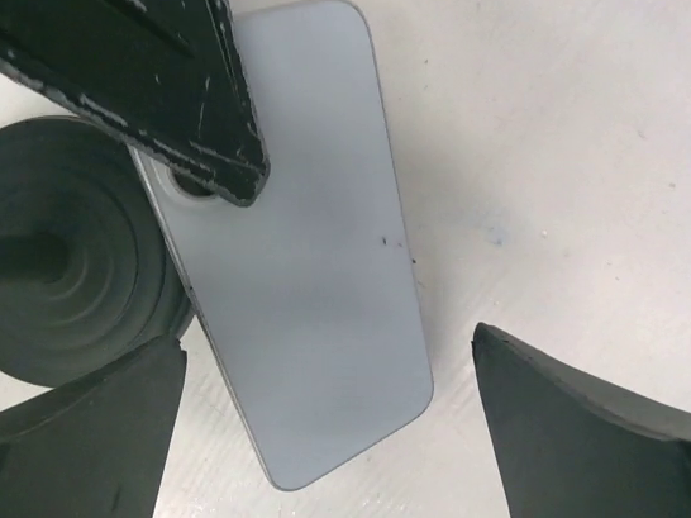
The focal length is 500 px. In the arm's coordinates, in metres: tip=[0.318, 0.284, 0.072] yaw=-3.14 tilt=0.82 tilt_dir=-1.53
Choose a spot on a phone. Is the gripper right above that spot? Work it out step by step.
Phone: pixel (308, 262)
Going straight down, the gripper lands at: (329, 335)
Offset right in the picture ~ -0.006 m
Offset up in the picture ~ 0.023 m
Picture right, in the arm's axes = (cos(yaw), sin(yaw)) = (cos(-3.14), sin(-3.14)) = (-1.000, -0.002)
Picture up, in the arm's axes = (-sin(yaw), cos(yaw)) = (0.002, -1.000)
Move = offset right * picture right + offset up * picture up = -0.006 * (-1.000, -0.002) + 0.023 * (0.002, -1.000) = (0.006, -0.023) m
Target = tip + move = (0.318, 0.284) + (0.006, -0.023) = (0.324, 0.261) m
Length of the move = sqrt(0.006**2 + (-0.023)**2) = 0.024 m
Lined up (within 0.02 m)? 0.024 >= 0.02, so no
